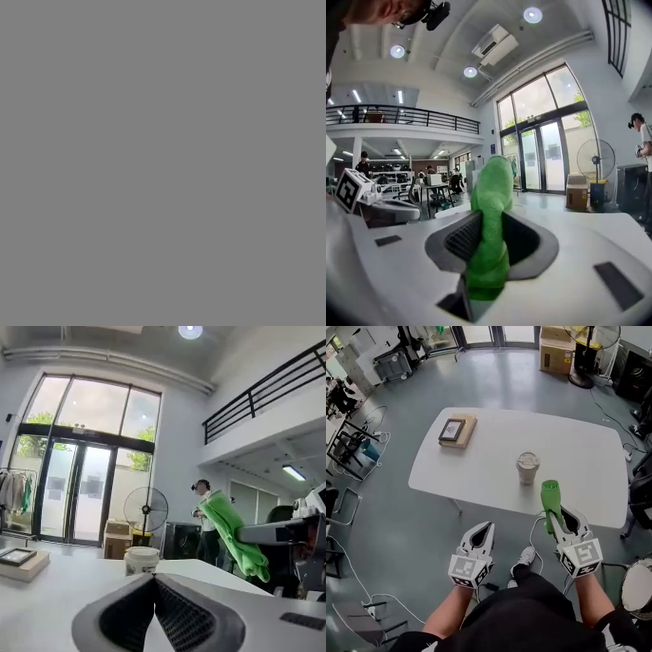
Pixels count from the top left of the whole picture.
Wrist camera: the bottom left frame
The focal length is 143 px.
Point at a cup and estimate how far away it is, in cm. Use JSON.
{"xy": [141, 560], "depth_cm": 32.3}
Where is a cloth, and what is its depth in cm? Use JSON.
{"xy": [233, 535], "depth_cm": 20.2}
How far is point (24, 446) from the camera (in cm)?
264.9
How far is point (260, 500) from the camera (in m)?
4.477
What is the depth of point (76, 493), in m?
3.051
